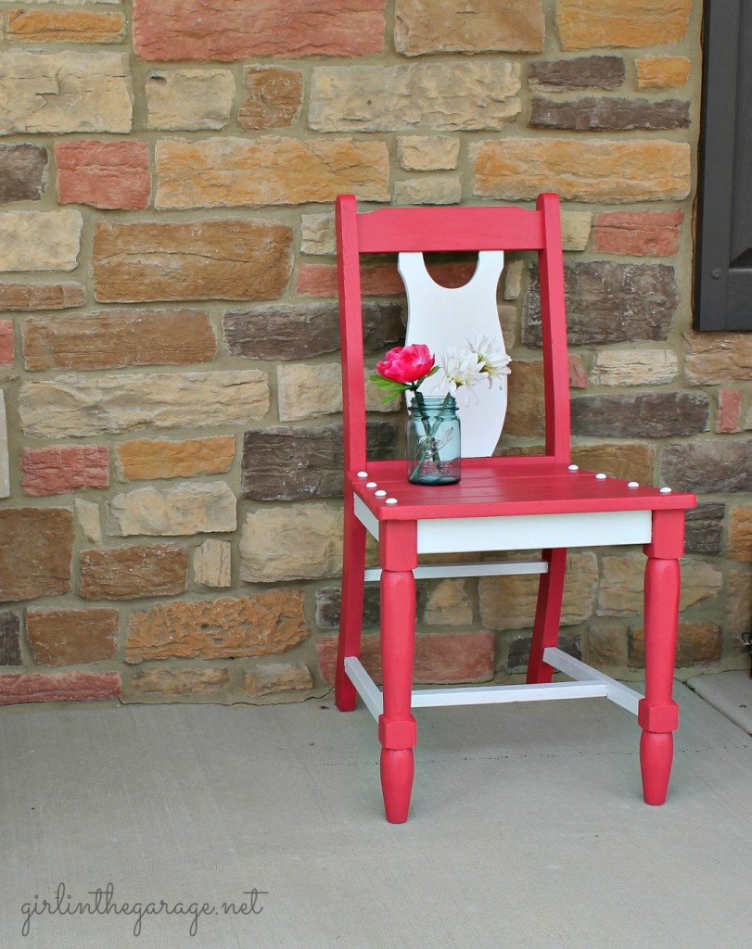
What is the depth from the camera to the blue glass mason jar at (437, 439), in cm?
342.1
